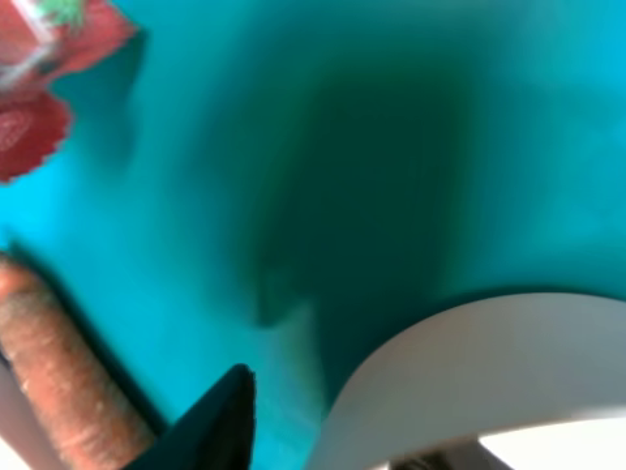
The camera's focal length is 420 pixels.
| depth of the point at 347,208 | 96 millimetres |
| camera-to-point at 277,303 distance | 108 millimetres |
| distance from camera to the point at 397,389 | 82 millimetres |
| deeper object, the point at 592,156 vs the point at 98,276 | the point at 98,276 |
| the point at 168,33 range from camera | 88 millimetres |
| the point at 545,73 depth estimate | 80 millimetres |
